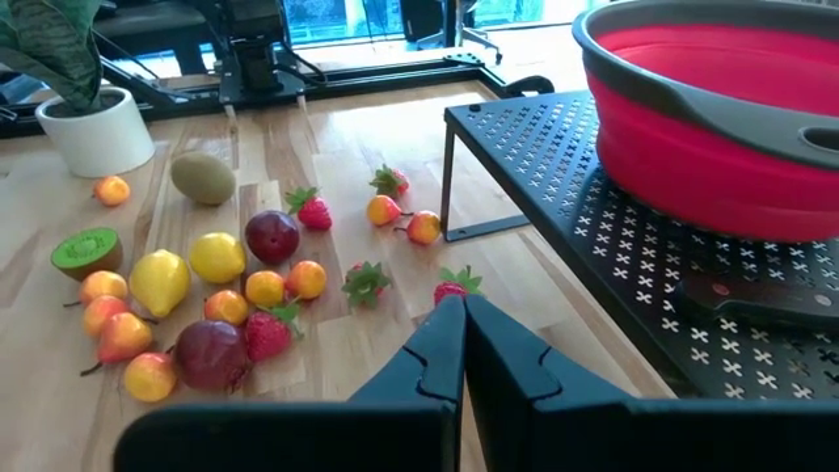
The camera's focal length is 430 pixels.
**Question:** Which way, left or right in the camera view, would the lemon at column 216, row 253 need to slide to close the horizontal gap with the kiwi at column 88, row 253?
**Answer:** left

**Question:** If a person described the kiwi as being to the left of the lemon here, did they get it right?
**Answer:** yes

